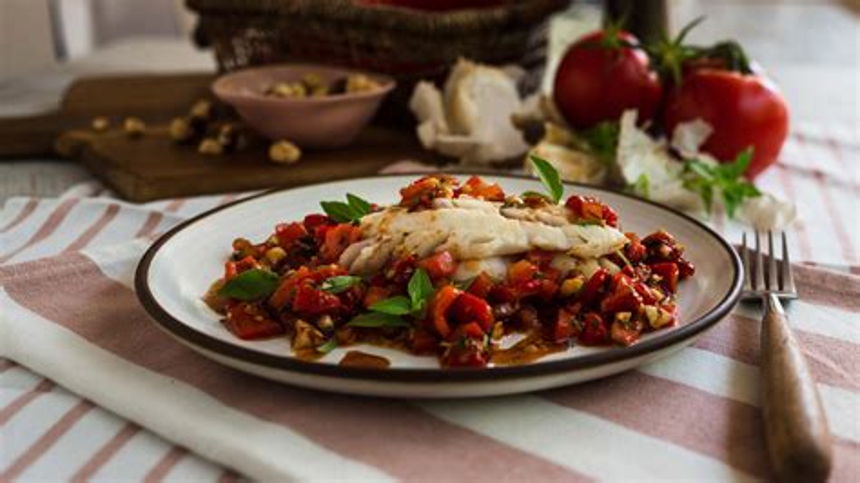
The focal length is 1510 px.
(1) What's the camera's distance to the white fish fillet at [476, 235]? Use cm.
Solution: 63.7 centimetres
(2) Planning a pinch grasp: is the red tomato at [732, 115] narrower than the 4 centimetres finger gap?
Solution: no
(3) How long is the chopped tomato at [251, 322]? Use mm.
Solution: 24 millimetres
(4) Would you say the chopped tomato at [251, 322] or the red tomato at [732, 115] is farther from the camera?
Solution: the red tomato
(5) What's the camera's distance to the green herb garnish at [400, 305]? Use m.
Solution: 0.610 metres
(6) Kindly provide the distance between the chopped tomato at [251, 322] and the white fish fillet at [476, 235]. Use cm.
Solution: 10.1 centimetres
